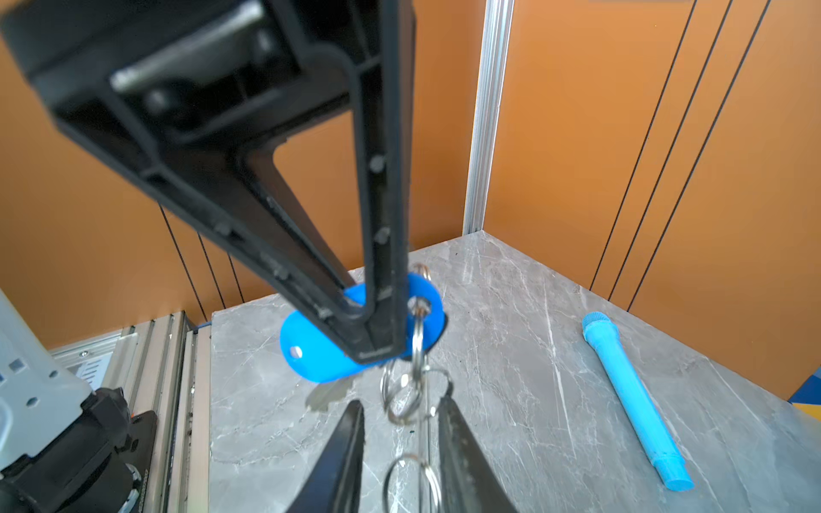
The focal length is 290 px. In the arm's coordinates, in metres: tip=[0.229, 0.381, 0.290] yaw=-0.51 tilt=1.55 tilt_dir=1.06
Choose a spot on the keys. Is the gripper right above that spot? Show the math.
Keys: pixel (311, 355)
Spot straight below the gripper: (397, 412)
Error right in the image ≈ -0.024 m
Error up in the image ≈ 0.000 m
Image right, in the arm's axes = (cos(yaw), sin(yaw)) = (cos(-0.51), sin(-0.51)) = (0.873, -0.488)
Image up, in the arm's axes = (-sin(yaw), cos(yaw)) = (0.488, 0.873)
Move = error right * image right + error up * image up = -0.024 * (0.873, -0.488) + 0.000 * (0.488, 0.873) = (-0.021, 0.012) m
Goal = tip + move = (0.229, 0.381) + (-0.021, 0.012) = (0.208, 0.393) m
Distance to move = sqrt((-0.021)^2 + 0.012^2) = 0.024 m
Lined up (within 0.02 m)? 0.024 >= 0.02, so no
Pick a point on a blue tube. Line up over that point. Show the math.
Blue tube: pixel (631, 396)
Spot straight below the gripper: (397, 412)
Error right in the image ≈ 0.307 m
Error up in the image ≈ 0.189 m
Image right, in the arm's axes = (cos(yaw), sin(yaw)) = (cos(-0.51), sin(-0.51)) = (0.873, -0.488)
Image up, in the arm's axes = (-sin(yaw), cos(yaw)) = (0.488, 0.873)
Move = error right * image right + error up * image up = 0.307 * (0.873, -0.488) + 0.189 * (0.488, 0.873) = (0.360, 0.015) m
Goal = tip + move = (0.229, 0.381) + (0.360, 0.015) = (0.589, 0.396) m
Distance to move = sqrt(0.360^2 + 0.015^2) = 0.360 m
Lined up before moving (within 0.02 m)? 0.360 >= 0.02, so no
